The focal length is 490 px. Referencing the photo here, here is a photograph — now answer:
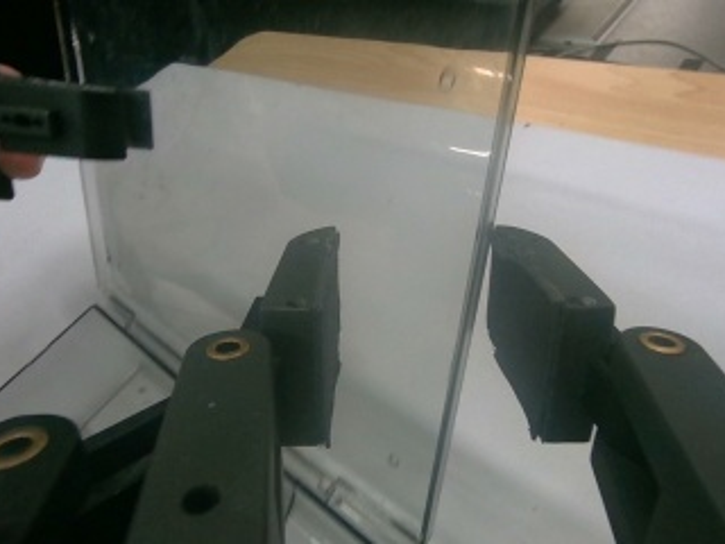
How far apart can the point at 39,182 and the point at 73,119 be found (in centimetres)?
32.3

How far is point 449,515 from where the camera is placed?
165 millimetres

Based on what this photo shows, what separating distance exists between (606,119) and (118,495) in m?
0.320

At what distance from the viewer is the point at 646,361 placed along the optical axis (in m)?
0.063

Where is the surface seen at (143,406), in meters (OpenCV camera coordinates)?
(-0.103, 0.064, 0.235)

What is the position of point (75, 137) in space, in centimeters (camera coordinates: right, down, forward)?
(-9.5, -4.5, 16.5)

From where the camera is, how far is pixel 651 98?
0.296 metres

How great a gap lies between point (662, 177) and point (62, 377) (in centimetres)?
29.0

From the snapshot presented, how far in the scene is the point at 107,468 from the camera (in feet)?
0.213

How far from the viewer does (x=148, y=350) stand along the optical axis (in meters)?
0.196

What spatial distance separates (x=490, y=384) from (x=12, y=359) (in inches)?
10.65

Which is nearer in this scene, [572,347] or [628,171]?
[572,347]

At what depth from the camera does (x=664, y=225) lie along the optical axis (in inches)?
8.30

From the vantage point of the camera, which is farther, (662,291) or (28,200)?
(28,200)

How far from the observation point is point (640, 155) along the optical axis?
24.1 cm

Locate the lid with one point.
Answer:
(297, 159)

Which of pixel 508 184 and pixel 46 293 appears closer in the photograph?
pixel 508 184

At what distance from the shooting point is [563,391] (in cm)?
7.4
